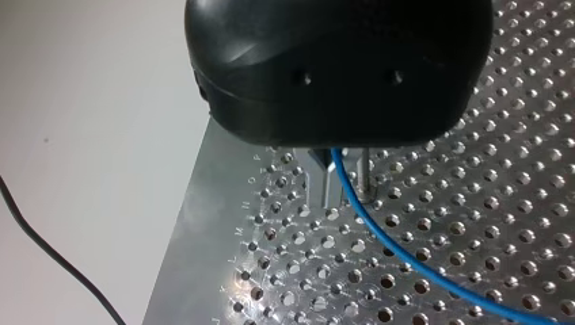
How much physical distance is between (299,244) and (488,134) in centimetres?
15.3

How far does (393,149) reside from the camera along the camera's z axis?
29.8 centimetres

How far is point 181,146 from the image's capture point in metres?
0.343

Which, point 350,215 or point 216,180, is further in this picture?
point 216,180

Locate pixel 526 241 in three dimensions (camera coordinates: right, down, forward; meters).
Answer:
(0.147, 0.044, 0.258)

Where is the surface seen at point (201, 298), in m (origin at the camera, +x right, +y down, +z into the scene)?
(-0.059, 0.084, 0.273)

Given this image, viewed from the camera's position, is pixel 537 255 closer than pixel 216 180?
Yes

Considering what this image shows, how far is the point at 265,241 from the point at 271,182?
0.045 meters

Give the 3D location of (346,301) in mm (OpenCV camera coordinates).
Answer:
(34, 81, 256)

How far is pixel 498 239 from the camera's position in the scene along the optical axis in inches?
10.16

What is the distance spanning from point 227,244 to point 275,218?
0.126 ft

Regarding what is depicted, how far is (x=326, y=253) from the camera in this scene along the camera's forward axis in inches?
10.72

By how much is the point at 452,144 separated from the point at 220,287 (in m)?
0.188

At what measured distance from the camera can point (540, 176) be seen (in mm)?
270

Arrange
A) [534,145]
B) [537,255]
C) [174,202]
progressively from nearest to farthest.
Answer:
[537,255] < [534,145] < [174,202]

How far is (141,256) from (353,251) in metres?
0.154

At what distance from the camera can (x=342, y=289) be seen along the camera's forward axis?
26.1cm

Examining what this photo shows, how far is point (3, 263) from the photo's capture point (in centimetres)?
32.2

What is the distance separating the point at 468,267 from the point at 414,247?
3.3 cm

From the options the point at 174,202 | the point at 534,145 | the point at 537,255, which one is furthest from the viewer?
the point at 174,202

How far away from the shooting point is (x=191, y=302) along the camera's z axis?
27.2 centimetres

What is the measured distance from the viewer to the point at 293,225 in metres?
0.285

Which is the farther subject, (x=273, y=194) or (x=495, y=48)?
(x=495, y=48)
